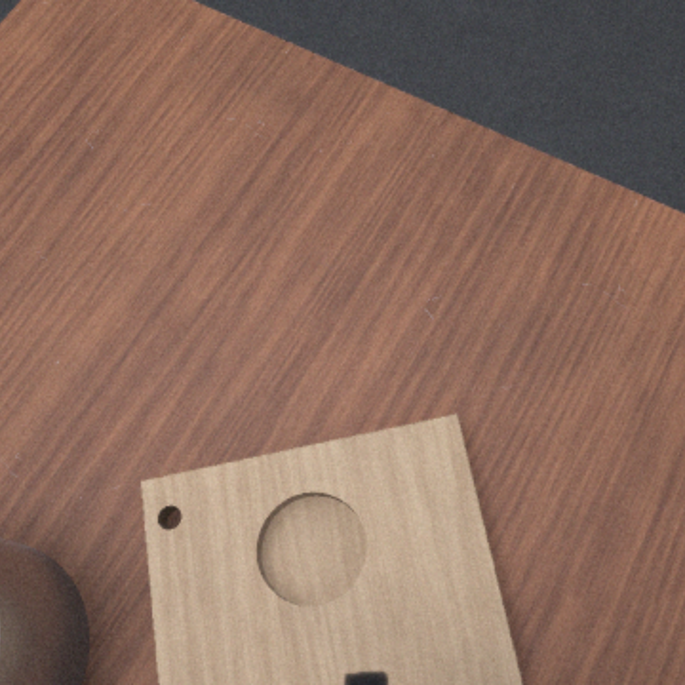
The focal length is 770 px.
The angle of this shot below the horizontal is 69 degrees.
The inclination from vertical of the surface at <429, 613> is 90 degrees.
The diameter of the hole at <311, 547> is 1.6 in.
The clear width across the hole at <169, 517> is 0.4 in.
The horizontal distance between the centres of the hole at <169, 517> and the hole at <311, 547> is 2.2 in.
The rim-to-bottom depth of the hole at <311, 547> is 0.4 in.
